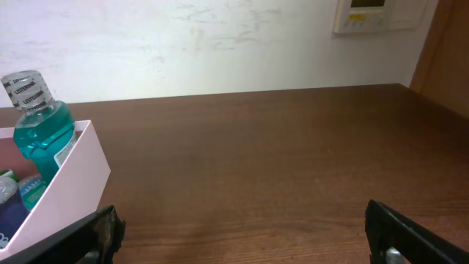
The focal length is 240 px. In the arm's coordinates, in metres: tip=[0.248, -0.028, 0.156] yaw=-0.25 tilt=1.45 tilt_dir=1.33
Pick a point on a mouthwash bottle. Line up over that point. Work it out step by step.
Mouthwash bottle: at (45, 138)
Where the gripper would land: below the image
Offset right in the image ≈ -0.193 m
Offset up in the image ≈ 0.135 m
Image right, in the arm's axes = (cos(yaw), sin(yaw)) = (cos(-0.25), sin(-0.25)) = (0.969, -0.247)
Image up, in the arm's axes = (-sin(yaw), cos(yaw)) = (0.247, 0.969)
Move = offset right × image right + offset up × image up = -0.193 × (0.969, -0.247) + 0.135 × (0.247, 0.969) = (-0.154, 0.178) m
Goal = tip + move = (0.248, -0.028) + (-0.154, 0.178) = (0.094, 0.150) m
Distance to move = √((-0.154)² + 0.178²) = 0.235 m
Lined up to begin with (within 0.02 m)? 0.235 ≥ 0.02, so no
